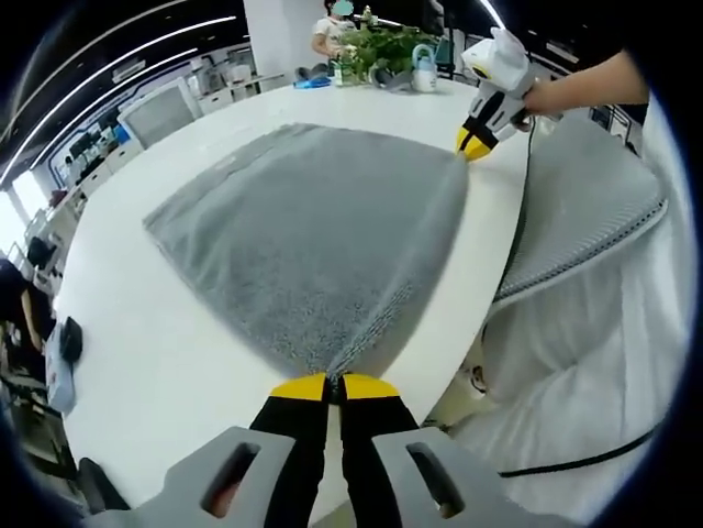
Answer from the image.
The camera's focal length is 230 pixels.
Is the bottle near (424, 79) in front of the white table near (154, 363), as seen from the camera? no
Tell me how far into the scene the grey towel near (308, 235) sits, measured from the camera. Roughly 19.2 cm from the viewpoint.
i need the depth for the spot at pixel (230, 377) Depth: 13.0 cm.
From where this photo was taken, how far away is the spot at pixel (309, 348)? The spot at pixel (309, 348) sits about 13.3 cm away.
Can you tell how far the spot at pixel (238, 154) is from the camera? I'd say 34.4 cm.
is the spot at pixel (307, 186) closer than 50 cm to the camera yes
